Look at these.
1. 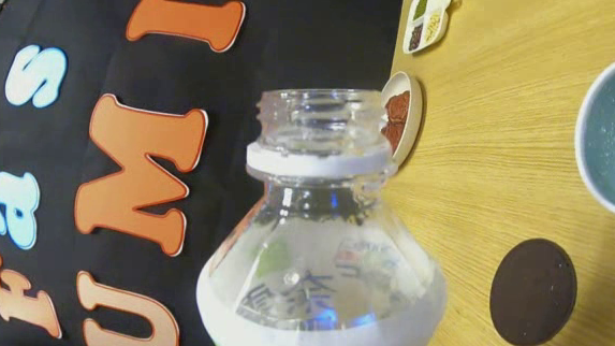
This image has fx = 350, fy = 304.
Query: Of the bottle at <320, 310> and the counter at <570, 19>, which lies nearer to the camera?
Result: The bottle
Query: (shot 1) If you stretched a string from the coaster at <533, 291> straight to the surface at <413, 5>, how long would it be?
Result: 72.2 centimeters
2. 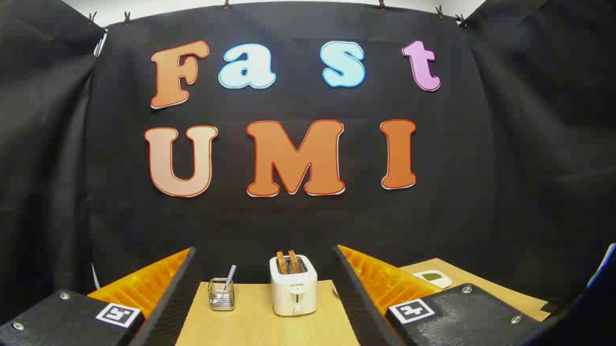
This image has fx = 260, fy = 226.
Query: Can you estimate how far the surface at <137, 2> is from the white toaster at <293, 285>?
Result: 186.7 centimeters
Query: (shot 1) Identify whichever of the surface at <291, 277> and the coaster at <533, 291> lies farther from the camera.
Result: The coaster at <533, 291>
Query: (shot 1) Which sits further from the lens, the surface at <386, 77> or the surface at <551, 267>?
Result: The surface at <386, 77>
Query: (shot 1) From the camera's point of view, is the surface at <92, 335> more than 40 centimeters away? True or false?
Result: True
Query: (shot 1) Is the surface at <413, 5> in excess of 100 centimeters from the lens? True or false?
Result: False
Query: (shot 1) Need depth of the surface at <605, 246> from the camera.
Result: 19.7 centimeters
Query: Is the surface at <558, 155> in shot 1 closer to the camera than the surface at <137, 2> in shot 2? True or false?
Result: True
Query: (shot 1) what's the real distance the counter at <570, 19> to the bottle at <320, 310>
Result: 42.0 centimeters
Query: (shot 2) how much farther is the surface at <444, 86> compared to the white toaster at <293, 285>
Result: 46.4 centimeters
